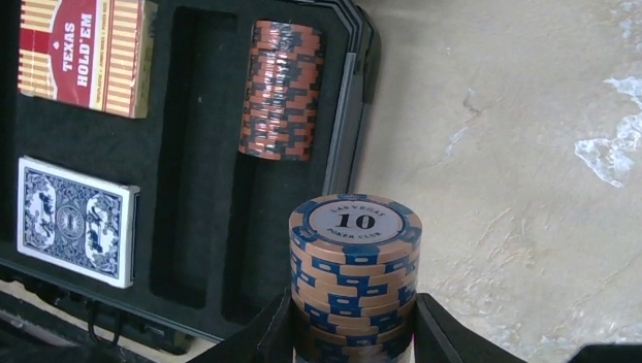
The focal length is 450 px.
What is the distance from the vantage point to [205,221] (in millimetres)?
294

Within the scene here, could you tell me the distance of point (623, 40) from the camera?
0.722 feet

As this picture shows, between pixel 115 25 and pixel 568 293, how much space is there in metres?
0.30

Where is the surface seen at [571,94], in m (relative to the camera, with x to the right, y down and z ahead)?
(0.137, -0.048, 0.233)

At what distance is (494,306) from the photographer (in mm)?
264

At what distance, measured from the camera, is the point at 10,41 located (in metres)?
0.34

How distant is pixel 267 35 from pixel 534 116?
5.92 inches

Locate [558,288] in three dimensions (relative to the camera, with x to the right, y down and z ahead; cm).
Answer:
(14.0, 6.3, 24.9)

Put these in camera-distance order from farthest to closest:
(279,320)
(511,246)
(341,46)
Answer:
(511,246) → (341,46) → (279,320)

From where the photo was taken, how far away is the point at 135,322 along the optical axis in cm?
34.4

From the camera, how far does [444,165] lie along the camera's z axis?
265mm

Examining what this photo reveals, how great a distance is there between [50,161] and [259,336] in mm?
267

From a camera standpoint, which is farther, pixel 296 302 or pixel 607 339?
pixel 607 339

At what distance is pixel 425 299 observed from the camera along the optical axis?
0.407ft

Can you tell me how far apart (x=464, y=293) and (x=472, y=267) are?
0.02 meters

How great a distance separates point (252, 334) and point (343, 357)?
0.04 metres

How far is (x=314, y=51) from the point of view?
8.78 inches

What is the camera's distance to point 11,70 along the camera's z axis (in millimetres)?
339

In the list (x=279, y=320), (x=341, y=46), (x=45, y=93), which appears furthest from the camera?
(x=45, y=93)

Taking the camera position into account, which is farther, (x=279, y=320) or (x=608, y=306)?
(x=608, y=306)

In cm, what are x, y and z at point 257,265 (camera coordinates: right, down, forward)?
(-3.9, 5.3, 28.5)

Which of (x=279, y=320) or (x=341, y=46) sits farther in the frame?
(x=341, y=46)

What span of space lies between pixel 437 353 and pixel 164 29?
0.781ft
